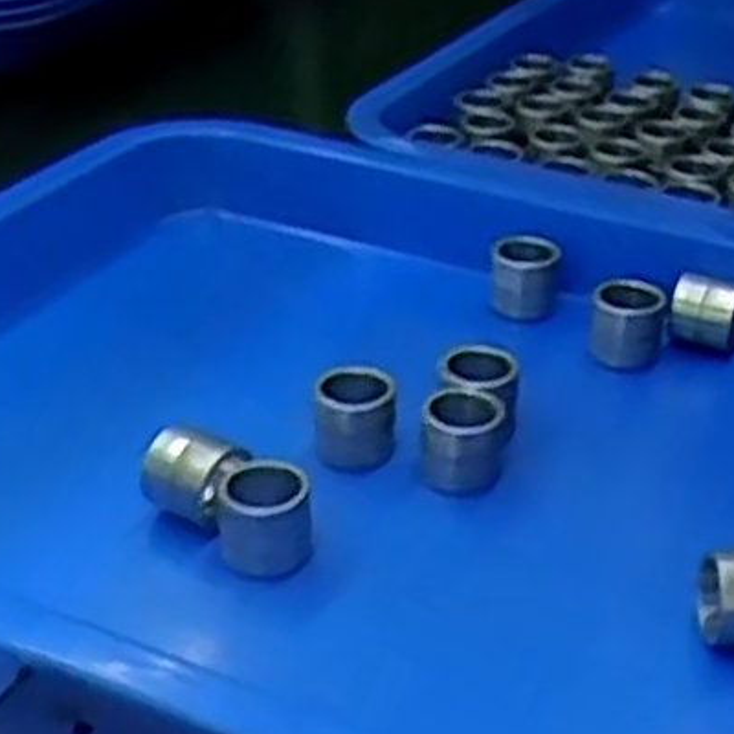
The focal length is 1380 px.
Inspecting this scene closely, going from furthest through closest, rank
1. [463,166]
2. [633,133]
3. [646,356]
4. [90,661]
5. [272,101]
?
1. [272,101]
2. [633,133]
3. [463,166]
4. [646,356]
5. [90,661]

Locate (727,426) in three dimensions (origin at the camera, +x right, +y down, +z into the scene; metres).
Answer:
(0.126, 0.021, 0.473)

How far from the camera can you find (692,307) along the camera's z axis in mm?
491

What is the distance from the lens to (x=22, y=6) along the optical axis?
714mm

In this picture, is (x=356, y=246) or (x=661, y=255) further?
(x=356, y=246)

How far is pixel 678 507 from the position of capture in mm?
425

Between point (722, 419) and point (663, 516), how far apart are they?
7.2cm

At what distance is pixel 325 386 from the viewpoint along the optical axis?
0.43 metres

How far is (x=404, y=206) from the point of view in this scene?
21.70 inches

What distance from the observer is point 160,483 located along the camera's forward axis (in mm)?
400

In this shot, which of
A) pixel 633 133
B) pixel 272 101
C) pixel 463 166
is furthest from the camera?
pixel 272 101

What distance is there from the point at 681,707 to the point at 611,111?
36.6 cm

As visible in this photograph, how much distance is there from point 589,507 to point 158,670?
0.16m

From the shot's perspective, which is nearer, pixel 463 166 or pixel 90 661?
pixel 90 661

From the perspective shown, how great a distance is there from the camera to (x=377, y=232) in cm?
56.2

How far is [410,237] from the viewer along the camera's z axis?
1.824 ft

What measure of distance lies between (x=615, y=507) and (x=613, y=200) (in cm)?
15.5

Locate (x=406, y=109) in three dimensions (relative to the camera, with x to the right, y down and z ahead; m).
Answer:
(0.018, -0.116, 0.632)

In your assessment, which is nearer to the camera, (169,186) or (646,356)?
(646,356)

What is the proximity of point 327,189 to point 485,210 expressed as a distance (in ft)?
0.23

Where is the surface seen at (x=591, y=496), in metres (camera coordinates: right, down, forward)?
(0.070, 0.040, 0.422)

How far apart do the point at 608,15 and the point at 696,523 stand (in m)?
0.53

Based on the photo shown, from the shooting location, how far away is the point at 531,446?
437 mm
